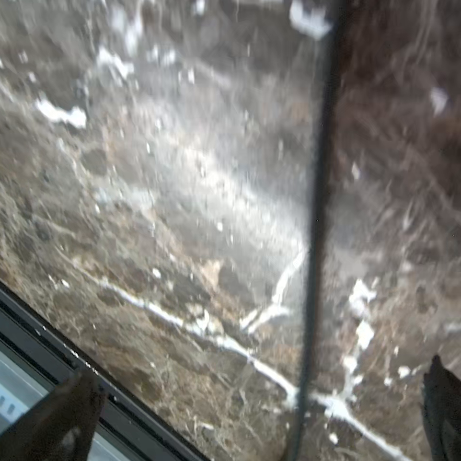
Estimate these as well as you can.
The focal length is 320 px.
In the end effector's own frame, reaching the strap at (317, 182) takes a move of 3 centimeters right, 3 centimeters up and 7 centimeters forward.
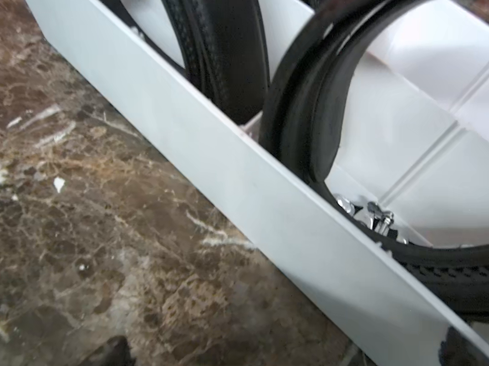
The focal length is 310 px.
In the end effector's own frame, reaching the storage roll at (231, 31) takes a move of 2 centimeters left, 8 centimeters up and 8 centimeters forward.
